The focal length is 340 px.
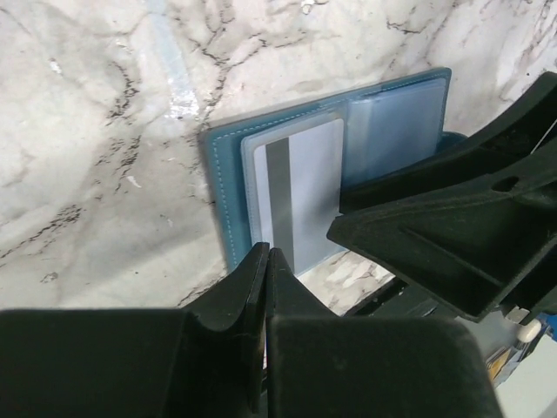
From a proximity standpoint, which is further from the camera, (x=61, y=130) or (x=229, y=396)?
(x=61, y=130)

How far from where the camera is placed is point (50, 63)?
0.347 ft

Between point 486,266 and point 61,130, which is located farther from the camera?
point 486,266

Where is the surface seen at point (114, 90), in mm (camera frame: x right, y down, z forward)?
(-58, -43, 118)

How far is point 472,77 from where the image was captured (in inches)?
8.80

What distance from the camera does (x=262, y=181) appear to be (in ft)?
0.511

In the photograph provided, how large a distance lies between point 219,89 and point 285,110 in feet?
0.106

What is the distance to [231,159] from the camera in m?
0.149

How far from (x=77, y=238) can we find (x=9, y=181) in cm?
3.1

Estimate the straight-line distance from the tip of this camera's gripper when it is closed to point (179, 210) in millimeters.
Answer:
44

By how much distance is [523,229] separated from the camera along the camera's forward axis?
0.143 meters

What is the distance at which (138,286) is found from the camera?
0.525 ft

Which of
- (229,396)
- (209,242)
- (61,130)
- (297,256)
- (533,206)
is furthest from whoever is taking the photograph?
(297,256)

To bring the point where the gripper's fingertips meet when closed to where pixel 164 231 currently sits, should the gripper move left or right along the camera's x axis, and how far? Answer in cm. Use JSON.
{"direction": "left", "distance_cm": 4.6}

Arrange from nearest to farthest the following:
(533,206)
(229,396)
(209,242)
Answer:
(229,396)
(533,206)
(209,242)

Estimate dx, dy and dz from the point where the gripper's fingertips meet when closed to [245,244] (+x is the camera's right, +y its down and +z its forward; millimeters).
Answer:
(-11, -3, 25)

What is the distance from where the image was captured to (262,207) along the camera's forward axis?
6.41 inches

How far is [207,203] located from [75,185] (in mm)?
54

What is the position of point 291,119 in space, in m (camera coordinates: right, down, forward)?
(0.005, -0.043, 0.155)

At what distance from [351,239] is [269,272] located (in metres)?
0.075

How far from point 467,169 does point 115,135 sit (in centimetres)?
16.2

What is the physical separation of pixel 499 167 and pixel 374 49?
85mm

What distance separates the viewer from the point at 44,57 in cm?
10.5

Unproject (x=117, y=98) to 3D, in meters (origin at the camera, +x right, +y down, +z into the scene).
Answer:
(-0.058, -0.041, 0.120)

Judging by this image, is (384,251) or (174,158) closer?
(174,158)

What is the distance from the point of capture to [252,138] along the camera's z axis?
0.477 feet

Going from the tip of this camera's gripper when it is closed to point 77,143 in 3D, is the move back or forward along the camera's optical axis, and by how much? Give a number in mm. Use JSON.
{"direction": "back", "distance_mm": 30}
